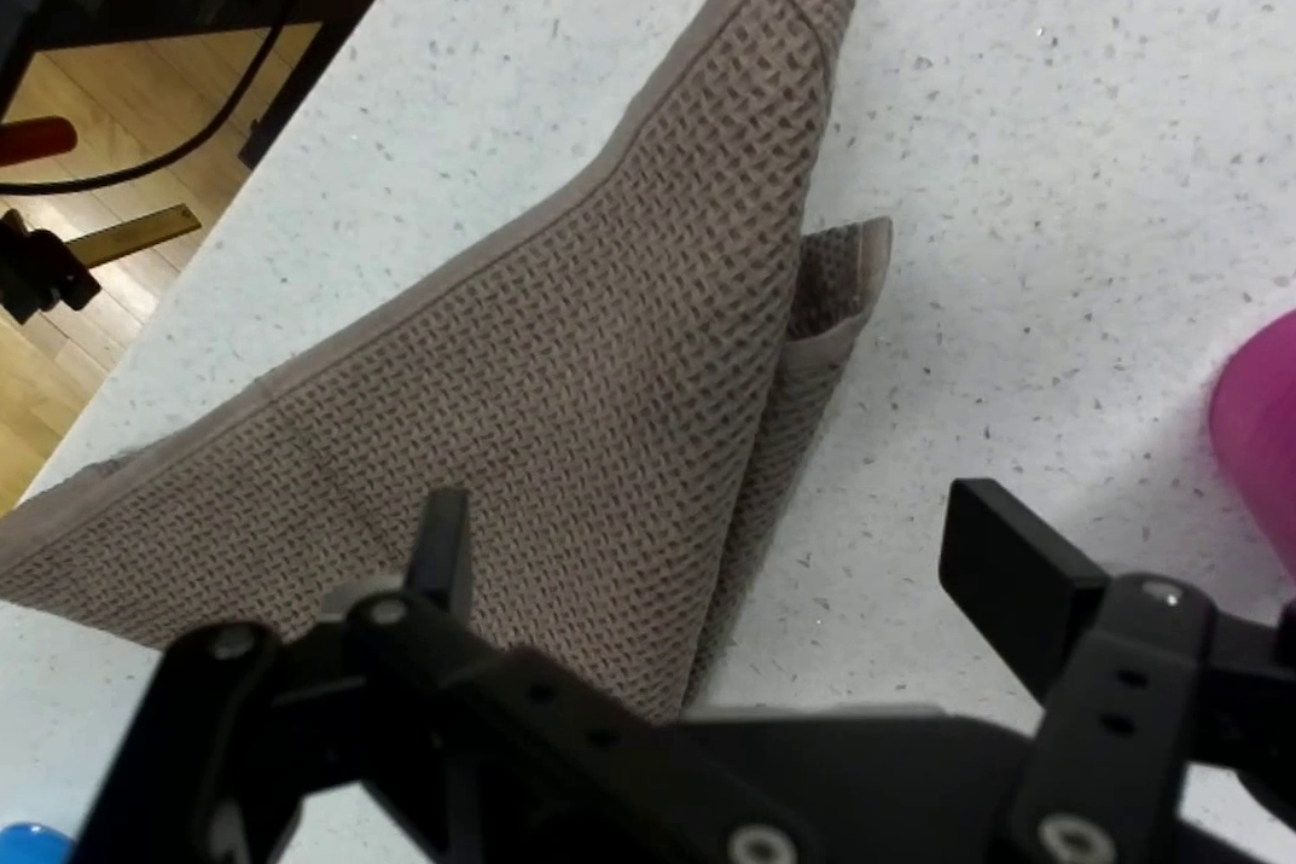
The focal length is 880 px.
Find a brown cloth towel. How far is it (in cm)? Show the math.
Location: (590, 378)
Endpoints: (400, 295), (687, 684)
Apparent span = sqrt((687 - 400)^2 + (684 - 295)^2) = 483 px
Actual span: about 13.5 cm
Distance = focal length * actual span / apparent span = 880 * 13.5 / 483 = 24.6 cm
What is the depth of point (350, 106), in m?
0.23
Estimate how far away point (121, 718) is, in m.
0.37
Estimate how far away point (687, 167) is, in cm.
19.6
